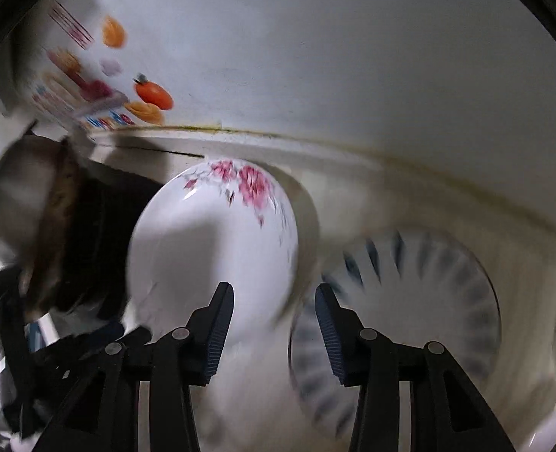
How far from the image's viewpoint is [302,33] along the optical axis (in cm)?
9.1

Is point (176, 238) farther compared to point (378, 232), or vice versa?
point (176, 238)

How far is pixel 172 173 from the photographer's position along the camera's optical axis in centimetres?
28.4

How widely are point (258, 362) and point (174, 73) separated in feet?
0.829

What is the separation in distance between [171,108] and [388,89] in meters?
0.209

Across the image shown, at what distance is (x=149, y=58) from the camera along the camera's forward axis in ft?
0.442

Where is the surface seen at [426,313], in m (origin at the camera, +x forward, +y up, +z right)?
(0.148, -0.068, 0.116)

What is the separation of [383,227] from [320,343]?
0.106 meters

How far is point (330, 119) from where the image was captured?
153 mm

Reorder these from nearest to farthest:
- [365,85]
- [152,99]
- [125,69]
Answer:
[365,85], [125,69], [152,99]

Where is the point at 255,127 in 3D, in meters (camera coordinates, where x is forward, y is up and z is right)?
(0.199, 0.089, -0.020)

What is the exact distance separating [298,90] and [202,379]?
0.536ft

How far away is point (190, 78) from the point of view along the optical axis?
15.5 cm

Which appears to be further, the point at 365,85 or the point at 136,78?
the point at 136,78

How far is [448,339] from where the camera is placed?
134 mm

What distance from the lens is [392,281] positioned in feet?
0.542

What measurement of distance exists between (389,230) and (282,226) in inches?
3.62

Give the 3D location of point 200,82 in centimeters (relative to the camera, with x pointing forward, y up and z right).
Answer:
(15.7, 11.6, -6.2)

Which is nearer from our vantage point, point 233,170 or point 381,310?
point 381,310

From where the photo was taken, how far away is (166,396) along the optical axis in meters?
0.045

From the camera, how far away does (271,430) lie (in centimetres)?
14.8

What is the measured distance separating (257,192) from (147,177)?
19.2cm

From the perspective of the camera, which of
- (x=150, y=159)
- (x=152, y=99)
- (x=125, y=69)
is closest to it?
(x=125, y=69)
